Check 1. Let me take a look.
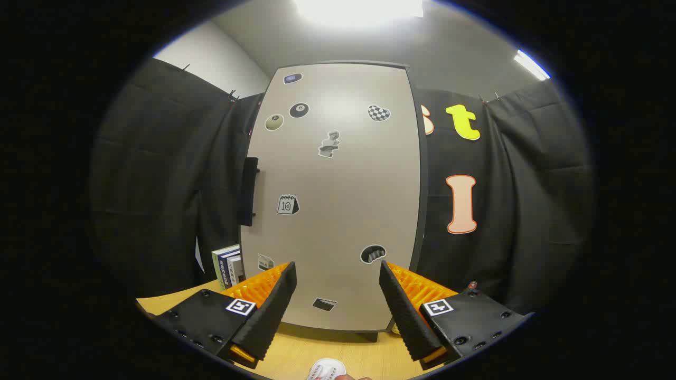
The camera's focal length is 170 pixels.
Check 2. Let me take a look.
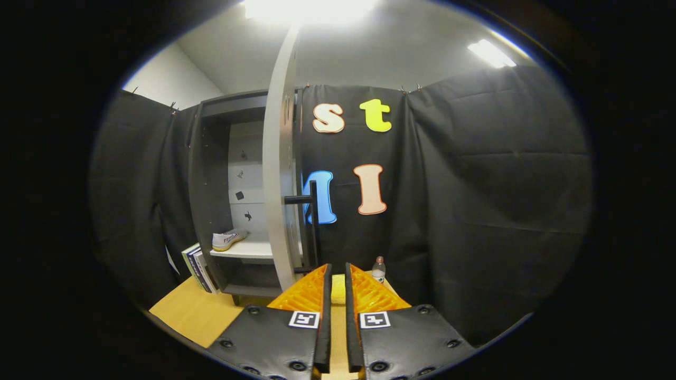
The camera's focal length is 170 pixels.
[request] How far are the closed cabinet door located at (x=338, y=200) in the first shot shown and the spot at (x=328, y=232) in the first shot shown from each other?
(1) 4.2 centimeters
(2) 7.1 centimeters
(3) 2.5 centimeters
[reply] 2
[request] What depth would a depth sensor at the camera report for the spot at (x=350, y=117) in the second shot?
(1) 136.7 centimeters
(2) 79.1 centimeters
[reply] 2
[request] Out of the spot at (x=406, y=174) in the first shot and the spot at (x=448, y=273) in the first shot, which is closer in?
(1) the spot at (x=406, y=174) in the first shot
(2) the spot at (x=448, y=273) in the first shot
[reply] 1
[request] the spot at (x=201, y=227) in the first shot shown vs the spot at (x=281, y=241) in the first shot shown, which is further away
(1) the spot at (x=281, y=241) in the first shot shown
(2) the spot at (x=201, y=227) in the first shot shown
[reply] 2
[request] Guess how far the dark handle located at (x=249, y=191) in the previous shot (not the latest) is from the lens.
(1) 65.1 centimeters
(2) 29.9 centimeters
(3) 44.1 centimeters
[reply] 2
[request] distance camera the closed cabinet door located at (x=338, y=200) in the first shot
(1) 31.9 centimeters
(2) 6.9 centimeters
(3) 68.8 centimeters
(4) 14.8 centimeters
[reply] 1
